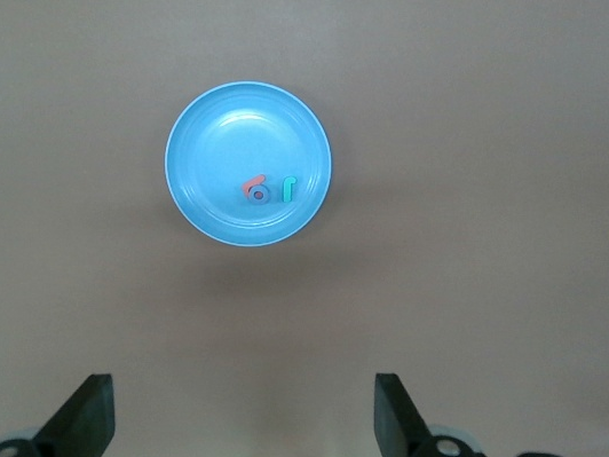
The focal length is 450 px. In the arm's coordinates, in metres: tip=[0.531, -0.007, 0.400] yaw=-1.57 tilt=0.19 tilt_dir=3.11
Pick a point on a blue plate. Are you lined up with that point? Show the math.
Blue plate: at (248, 154)
Spot straight below the gripper: (266, 177)
Error right in the image: about -0.021 m
Error up in the image: about 0.028 m
Image right, in the arm's axes = (cos(yaw), sin(yaw)) = (cos(-1.57), sin(-1.57)) = (0.001, -1.000)
Image up, in the arm's axes = (-sin(yaw), cos(yaw)) = (1.000, 0.001)
Move = error right * image right + error up * image up = -0.021 * (0.001, -1.000) + 0.028 * (1.000, 0.001) = (0.028, 0.021) m
Target = tip + move = (0.531, -0.007) + (0.028, 0.021) = (0.559, 0.014) m
Distance to move = sqrt(0.028^2 + 0.021^2) = 0.035 m
Lined up (within 0.02 m)? 0.035 >= 0.02, so no
